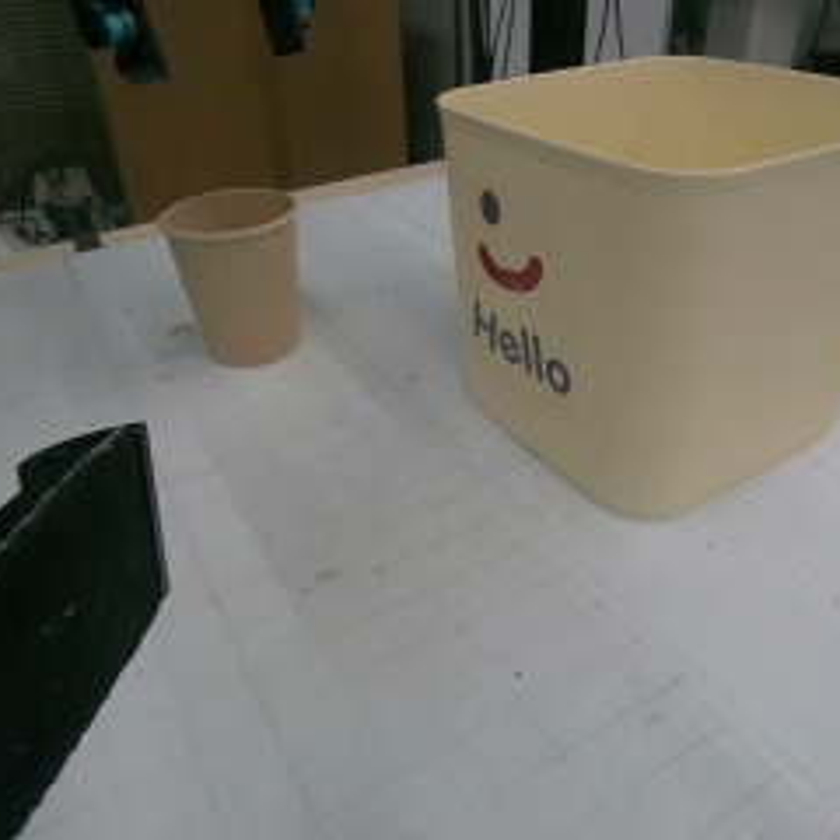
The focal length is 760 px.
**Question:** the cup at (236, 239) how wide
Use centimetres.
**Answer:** Around 5.8 cm across.

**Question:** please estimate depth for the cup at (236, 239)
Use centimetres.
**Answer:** Approximately 37.7 cm.

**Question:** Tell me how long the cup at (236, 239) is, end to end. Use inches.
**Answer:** Roughly 4.0 in at its longest.

